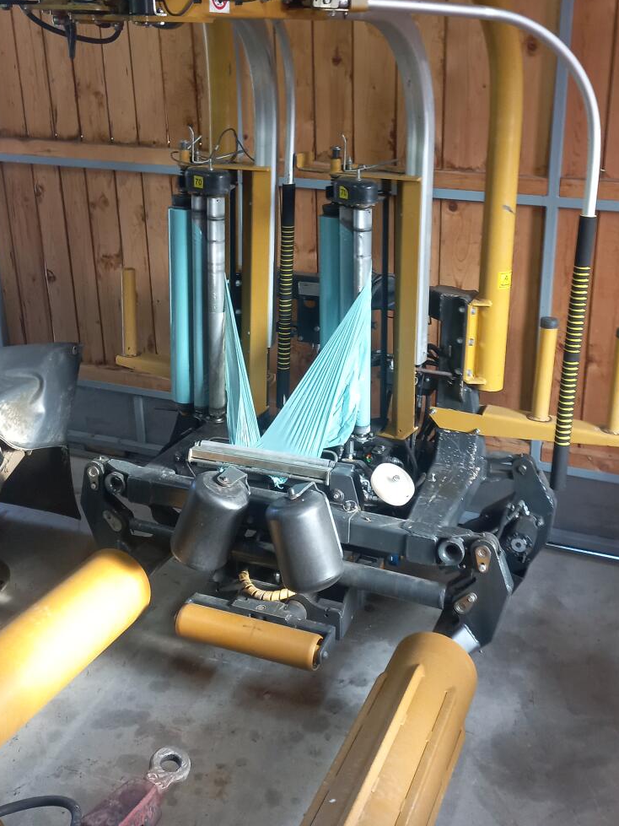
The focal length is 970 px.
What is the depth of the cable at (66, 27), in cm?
202.0
